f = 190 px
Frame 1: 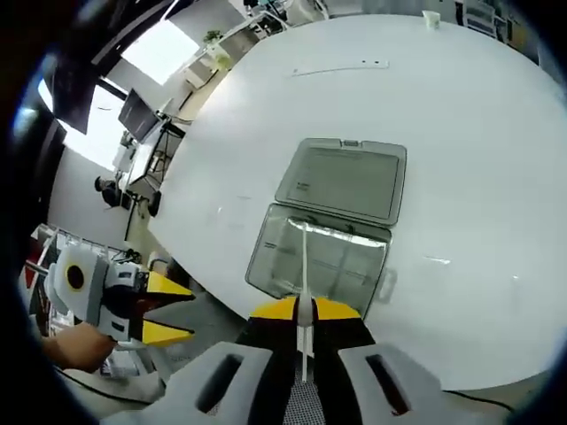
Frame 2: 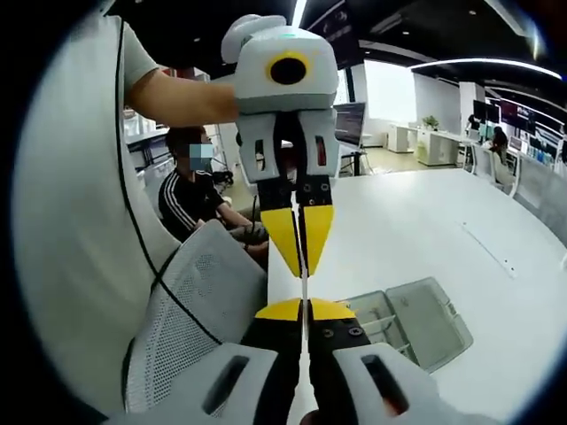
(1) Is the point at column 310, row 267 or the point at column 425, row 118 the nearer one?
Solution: the point at column 310, row 267
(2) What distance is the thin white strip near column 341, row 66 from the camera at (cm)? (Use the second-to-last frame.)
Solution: 34.8 cm
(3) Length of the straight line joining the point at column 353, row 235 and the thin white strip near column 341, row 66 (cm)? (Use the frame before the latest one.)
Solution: 41.7 cm
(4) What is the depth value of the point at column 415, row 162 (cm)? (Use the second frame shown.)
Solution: 327.5 cm
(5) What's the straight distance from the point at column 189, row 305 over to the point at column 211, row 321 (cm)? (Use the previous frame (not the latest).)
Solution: 5.8 cm
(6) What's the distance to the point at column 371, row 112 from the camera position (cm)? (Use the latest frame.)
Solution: 383.7 cm
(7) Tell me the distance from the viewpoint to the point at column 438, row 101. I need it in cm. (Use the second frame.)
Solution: 337.5 cm
